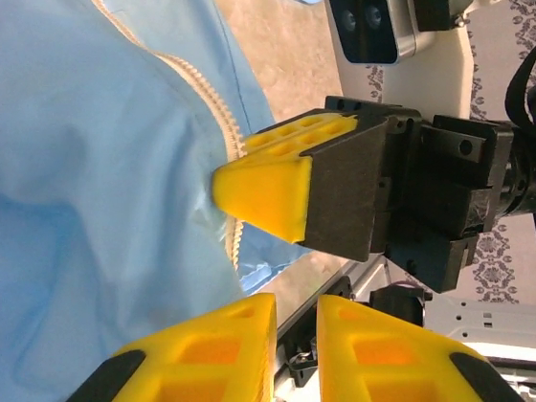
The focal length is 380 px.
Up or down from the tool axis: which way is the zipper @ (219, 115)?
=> up
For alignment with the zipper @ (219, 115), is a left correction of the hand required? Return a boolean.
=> true
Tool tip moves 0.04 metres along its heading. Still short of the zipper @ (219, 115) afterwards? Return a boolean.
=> true
